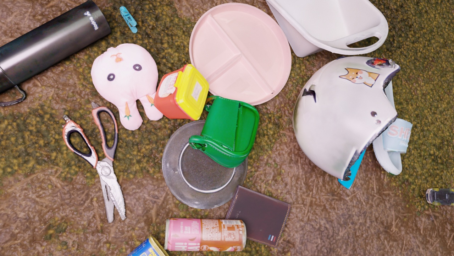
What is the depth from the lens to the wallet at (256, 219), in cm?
66.2
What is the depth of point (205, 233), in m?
0.577
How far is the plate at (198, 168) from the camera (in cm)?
65.0
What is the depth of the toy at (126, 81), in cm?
62.0
